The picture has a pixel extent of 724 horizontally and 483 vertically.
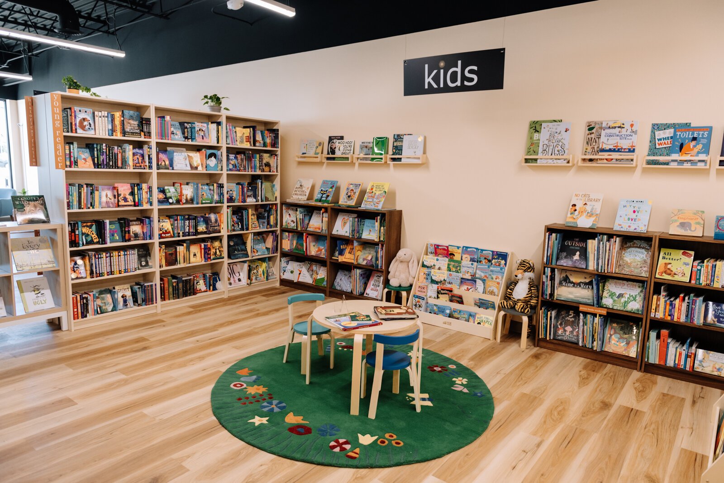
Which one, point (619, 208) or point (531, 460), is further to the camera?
point (619, 208)

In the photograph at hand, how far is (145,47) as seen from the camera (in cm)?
928

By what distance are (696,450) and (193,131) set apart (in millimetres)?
5677

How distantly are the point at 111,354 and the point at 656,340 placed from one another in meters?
4.87

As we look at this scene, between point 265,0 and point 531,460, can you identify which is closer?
point 531,460

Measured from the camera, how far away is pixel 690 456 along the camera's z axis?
2.90 meters

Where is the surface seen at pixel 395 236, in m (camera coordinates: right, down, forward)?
(0.42, -0.06, 5.83)

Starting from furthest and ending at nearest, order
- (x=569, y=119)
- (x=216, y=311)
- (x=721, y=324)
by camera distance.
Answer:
(x=216, y=311) → (x=569, y=119) → (x=721, y=324)

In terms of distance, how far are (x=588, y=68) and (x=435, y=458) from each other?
12.5ft

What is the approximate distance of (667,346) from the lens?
13.1 feet

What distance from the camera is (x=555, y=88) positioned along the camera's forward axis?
467cm

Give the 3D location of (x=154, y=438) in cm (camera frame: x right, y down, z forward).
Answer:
(-132, 126, 296)

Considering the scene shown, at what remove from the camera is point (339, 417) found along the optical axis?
3.24 metres

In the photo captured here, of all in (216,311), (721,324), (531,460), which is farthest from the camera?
(216,311)

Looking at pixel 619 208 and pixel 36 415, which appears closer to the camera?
pixel 36 415

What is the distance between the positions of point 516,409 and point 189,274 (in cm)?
435

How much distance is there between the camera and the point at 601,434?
314 centimetres

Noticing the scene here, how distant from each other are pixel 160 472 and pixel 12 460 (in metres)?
0.91

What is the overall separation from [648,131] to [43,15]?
38.2 ft

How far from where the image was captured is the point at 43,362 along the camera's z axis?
4.04m

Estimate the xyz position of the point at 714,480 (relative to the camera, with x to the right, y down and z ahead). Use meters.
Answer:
(1.52, 1.03, 2.01)

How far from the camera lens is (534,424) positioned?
3.23 m

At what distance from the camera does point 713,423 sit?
2.51 m
